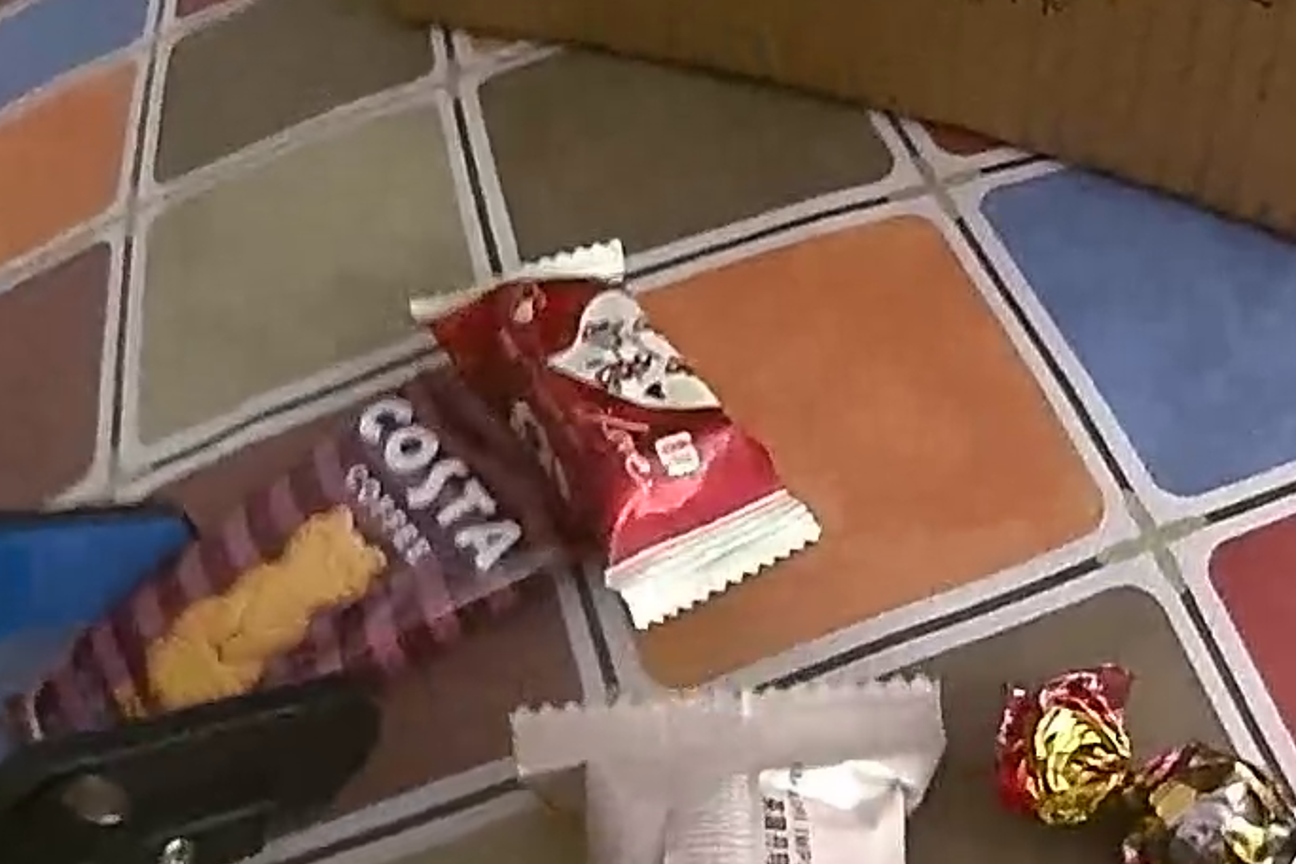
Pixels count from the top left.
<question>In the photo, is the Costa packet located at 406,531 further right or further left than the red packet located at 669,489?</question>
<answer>left</answer>
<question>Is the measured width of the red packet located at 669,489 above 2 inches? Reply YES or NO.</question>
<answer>NO</answer>
